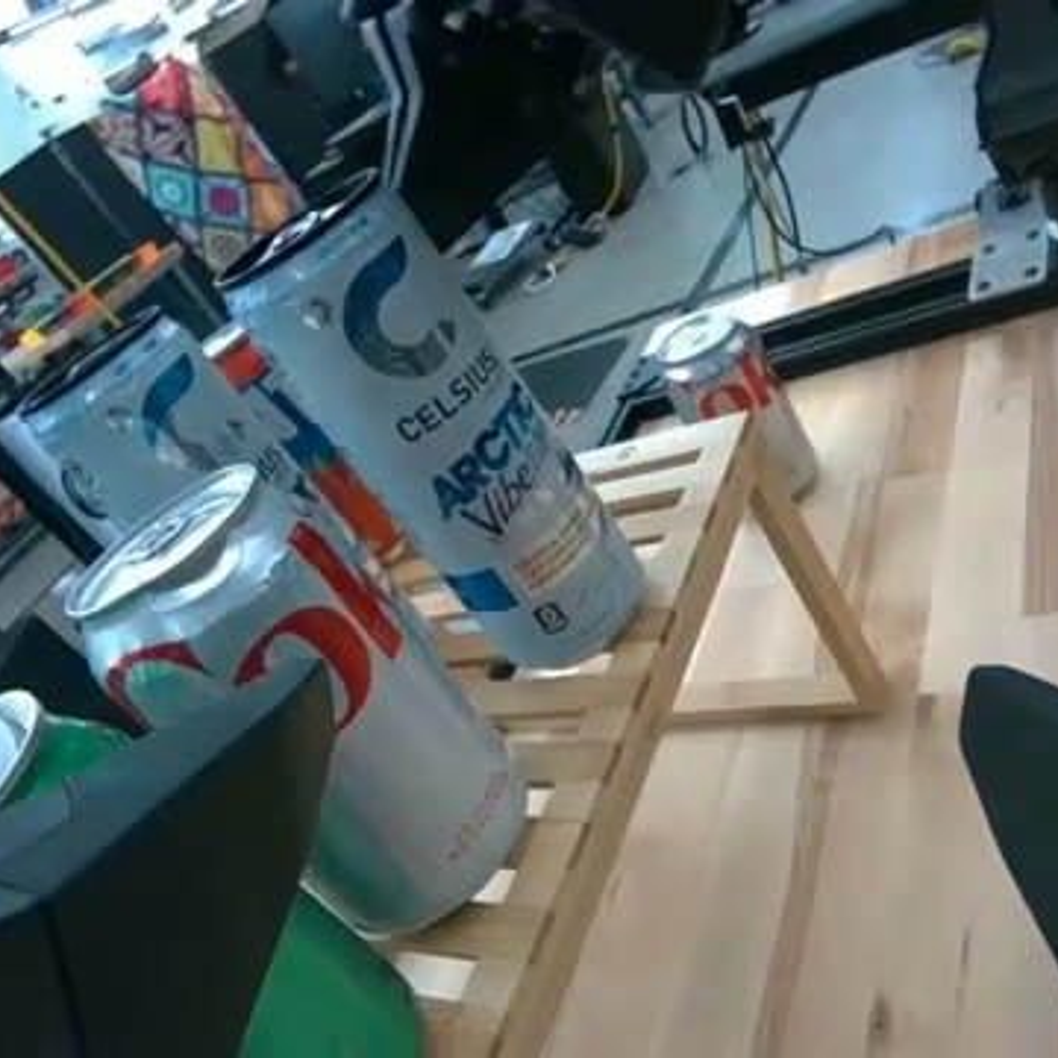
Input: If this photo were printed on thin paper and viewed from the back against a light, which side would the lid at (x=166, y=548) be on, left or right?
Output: Right.
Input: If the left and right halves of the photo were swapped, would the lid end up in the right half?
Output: Yes.
